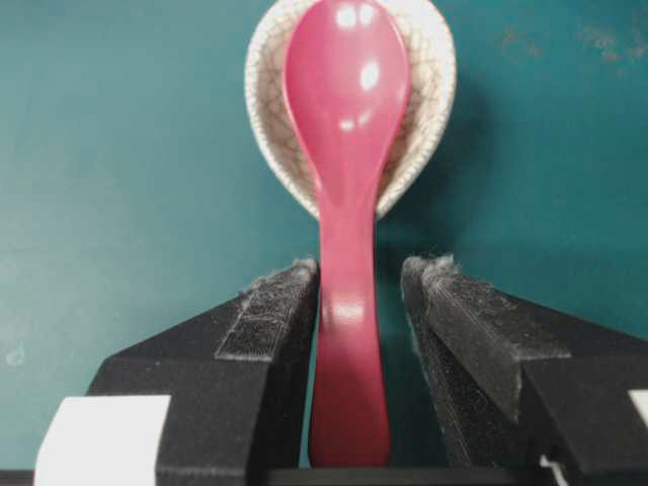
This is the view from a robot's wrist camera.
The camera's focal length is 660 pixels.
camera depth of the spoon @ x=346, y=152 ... 18.9 cm
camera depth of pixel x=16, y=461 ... 17.6 cm
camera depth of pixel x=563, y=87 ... 21.9 cm
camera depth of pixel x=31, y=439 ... 17.8 cm
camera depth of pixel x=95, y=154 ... 22.0 cm
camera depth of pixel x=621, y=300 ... 18.5 cm
